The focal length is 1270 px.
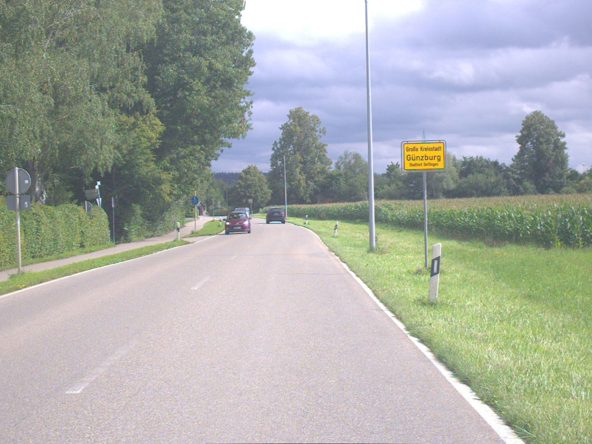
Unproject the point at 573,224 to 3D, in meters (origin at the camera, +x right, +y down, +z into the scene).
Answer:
(9.84, 0.08, 44.94)

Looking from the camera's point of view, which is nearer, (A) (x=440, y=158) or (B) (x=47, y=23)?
(A) (x=440, y=158)

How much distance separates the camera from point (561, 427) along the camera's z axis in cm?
829

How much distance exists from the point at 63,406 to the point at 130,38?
53735 millimetres

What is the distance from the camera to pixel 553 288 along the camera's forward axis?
2208 centimetres

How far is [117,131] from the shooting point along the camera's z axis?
211ft

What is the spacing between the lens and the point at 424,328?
1502 cm

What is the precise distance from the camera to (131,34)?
6217 cm

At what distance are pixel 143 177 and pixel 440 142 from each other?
53.6 metres

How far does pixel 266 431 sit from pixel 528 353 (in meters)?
5.27

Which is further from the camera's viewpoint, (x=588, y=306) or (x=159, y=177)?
(x=159, y=177)

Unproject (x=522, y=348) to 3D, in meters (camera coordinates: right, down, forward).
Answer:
(2.39, 1.32, 13.35)

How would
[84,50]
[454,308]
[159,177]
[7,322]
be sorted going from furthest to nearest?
[159,177]
[84,50]
[454,308]
[7,322]

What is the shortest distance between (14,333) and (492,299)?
8.66m

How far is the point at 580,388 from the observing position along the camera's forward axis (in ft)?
35.4

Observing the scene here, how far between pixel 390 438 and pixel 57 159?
185 ft

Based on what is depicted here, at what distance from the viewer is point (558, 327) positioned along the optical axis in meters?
16.6

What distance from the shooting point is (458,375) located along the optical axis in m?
11.3

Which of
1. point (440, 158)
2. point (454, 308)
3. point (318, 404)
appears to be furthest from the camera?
point (440, 158)

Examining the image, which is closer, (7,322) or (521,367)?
(521,367)

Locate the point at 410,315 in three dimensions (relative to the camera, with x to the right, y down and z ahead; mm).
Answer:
(1510, 1231, 16790)

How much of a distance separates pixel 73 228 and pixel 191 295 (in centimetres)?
3876

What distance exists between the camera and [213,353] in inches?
506
